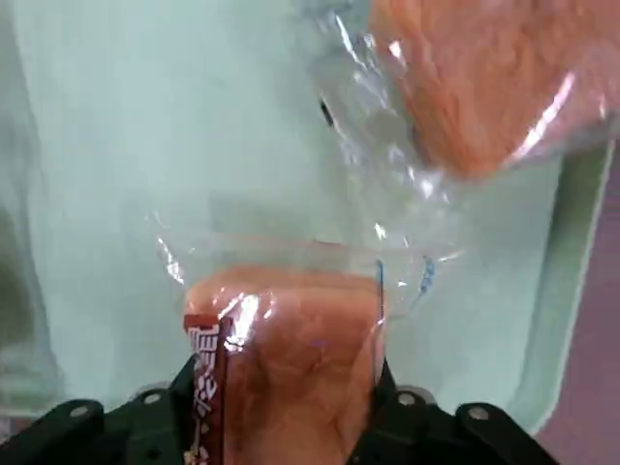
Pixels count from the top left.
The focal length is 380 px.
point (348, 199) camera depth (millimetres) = 171
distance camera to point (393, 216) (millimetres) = 172
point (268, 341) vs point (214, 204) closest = point (268, 341)
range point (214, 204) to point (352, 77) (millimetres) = 83
